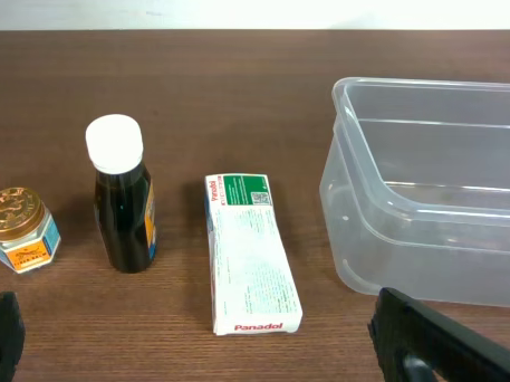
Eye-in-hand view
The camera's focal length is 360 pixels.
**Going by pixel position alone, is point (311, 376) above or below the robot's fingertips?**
Below

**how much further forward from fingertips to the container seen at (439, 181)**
9 inches

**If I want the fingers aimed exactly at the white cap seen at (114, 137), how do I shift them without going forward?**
Left 2 inches and up 0 inches

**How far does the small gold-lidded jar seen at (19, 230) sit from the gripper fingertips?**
7 inches

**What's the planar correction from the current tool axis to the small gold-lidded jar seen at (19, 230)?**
Left 5 inches and down 2 inches

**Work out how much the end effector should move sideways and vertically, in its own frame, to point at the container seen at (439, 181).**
Right 8 inches and down 3 inches

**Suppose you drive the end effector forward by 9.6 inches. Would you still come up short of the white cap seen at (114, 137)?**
No

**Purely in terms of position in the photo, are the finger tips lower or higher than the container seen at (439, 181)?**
Lower

